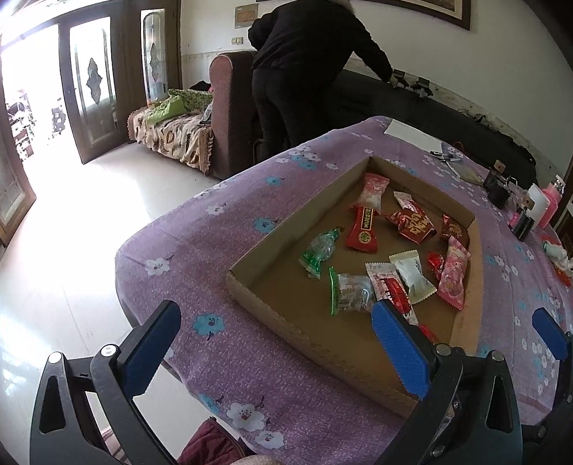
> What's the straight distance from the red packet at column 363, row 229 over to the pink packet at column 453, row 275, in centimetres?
Close to 12.0 centimetres.
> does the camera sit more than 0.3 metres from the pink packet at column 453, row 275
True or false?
false
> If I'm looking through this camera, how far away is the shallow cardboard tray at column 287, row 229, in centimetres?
Close to 20.6 centimetres.
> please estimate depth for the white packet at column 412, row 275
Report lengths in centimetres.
Around 19.2 centimetres.
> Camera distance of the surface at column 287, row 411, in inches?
4.6 inches from the camera.
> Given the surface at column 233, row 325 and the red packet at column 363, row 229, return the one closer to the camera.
The surface at column 233, row 325 is closer.
